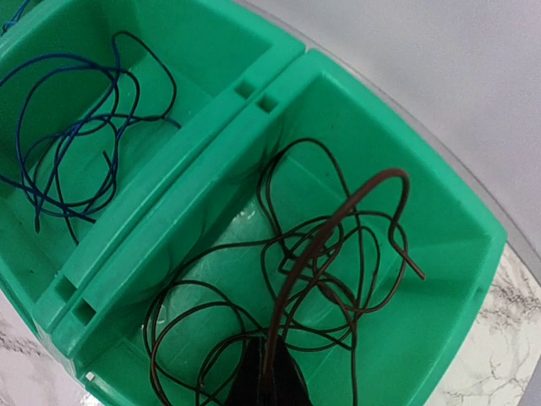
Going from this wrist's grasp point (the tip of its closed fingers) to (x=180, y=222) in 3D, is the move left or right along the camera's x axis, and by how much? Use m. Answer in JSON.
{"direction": "left", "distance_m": 0.025}

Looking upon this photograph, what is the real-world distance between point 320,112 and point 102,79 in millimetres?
143

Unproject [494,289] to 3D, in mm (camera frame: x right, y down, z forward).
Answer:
(189, 72, 179)

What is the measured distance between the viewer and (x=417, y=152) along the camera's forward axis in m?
0.099

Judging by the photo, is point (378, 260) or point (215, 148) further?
point (378, 260)

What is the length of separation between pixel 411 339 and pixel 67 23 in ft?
0.720

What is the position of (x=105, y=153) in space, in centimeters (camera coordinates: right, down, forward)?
(-9.7, -2.9, 16.0)

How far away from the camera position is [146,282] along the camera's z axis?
9.4 cm

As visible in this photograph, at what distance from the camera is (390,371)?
9.7 centimetres

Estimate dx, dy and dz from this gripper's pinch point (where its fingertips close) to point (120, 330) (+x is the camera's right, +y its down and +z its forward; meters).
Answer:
(-0.064, 0.005, 0.016)

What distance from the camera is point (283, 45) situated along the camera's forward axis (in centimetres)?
10.2

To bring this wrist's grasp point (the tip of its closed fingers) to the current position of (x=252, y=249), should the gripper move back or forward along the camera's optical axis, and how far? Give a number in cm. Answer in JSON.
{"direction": "forward", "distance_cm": 6.6}

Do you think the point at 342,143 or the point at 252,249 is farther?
the point at 252,249

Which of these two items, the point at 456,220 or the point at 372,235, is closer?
the point at 456,220

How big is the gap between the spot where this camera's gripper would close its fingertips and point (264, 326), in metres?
0.060

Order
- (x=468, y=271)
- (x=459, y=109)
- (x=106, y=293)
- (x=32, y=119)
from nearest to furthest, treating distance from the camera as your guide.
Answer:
(x=106, y=293) < (x=468, y=271) < (x=32, y=119) < (x=459, y=109)

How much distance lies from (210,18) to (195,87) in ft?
0.224

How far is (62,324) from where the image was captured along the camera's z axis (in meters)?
0.070

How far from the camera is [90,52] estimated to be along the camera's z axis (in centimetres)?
13.5

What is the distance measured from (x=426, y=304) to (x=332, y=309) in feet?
0.193

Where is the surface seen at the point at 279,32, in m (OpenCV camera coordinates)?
(0.006, -0.067, 0.104)

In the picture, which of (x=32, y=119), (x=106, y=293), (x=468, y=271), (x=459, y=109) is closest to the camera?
(x=106, y=293)

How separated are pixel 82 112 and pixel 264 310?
6.68 inches

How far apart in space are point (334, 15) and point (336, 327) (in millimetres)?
213

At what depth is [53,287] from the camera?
73 mm

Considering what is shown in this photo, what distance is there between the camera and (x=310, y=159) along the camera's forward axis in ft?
0.517

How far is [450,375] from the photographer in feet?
0.520
